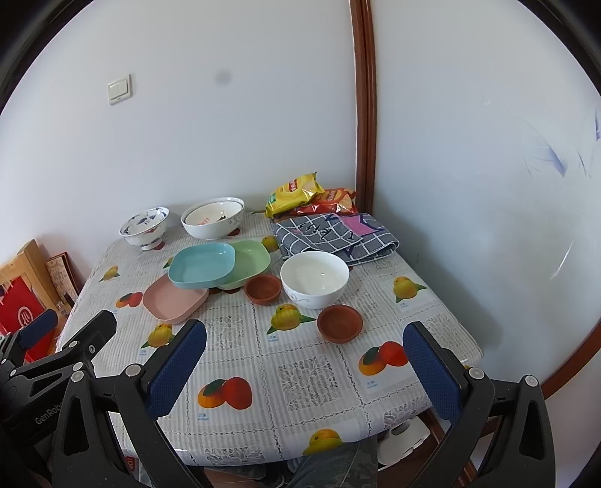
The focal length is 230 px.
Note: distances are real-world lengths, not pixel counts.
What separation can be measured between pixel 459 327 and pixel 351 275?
252 millimetres

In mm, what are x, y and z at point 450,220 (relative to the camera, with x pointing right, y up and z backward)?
(359, 89, -488)

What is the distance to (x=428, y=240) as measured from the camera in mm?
586

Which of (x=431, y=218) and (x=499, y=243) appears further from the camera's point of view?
(x=431, y=218)

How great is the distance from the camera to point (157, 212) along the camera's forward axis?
65.2cm

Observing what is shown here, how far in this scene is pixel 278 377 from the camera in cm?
30.6

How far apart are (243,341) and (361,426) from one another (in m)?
0.227

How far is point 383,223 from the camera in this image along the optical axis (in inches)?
31.26

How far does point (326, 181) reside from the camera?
2.663 feet

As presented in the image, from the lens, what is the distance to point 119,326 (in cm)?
36.0

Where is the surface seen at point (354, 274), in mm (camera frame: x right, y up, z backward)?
(104, -39, -484)

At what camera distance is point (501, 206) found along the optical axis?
0.330m

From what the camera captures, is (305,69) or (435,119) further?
(305,69)

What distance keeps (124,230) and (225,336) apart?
0.527m

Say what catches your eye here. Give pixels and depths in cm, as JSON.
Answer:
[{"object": "white bowl", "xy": [315, 277], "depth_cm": 44.7}]

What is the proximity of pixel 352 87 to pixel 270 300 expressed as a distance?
2.421 feet

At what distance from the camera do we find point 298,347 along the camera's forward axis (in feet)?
1.138

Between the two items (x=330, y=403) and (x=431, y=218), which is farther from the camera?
(x=431, y=218)
